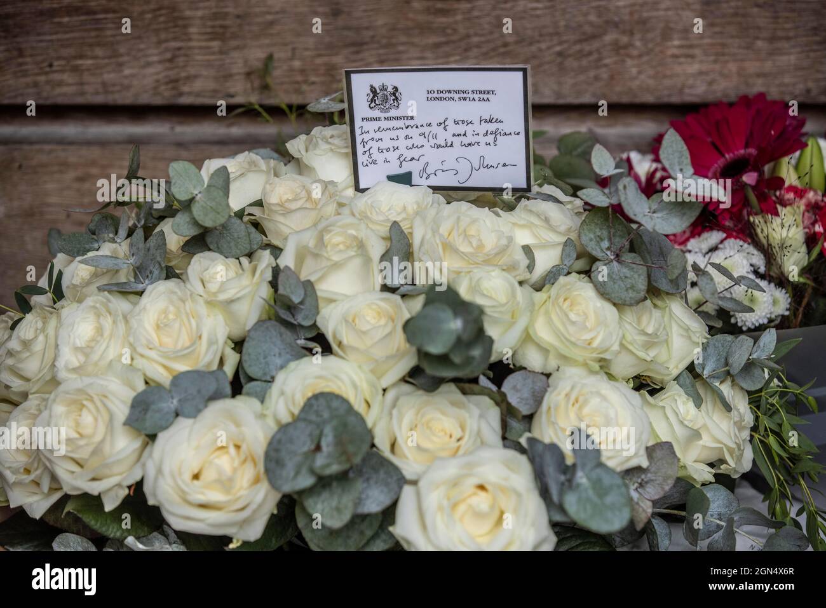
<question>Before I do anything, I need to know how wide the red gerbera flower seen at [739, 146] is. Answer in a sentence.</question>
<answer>The width of the red gerbera flower seen at [739, 146] is 10.6 cm.</answer>
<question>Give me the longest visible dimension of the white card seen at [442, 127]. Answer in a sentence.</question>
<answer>From one end to the other, the white card seen at [442, 127] is roughly 11.4 cm.</answer>
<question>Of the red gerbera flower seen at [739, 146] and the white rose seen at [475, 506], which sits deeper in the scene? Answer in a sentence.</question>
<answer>Comparing how far the red gerbera flower seen at [739, 146] and the white rose seen at [475, 506] are from the camera, the farther is the red gerbera flower.</answer>
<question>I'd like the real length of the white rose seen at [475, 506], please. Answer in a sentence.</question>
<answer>The longest side of the white rose seen at [475, 506] is approximately 7.0 cm.</answer>
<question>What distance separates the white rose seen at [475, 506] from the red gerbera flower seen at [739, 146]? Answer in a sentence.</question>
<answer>Measured in 3D, the distance from the white rose seen at [475, 506] to the red gerbera flower seen at [739, 146] is 40.3 cm.</answer>
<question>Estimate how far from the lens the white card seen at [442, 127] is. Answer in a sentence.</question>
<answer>From the lens, the white card seen at [442, 127] is about 56.9 cm away.</answer>
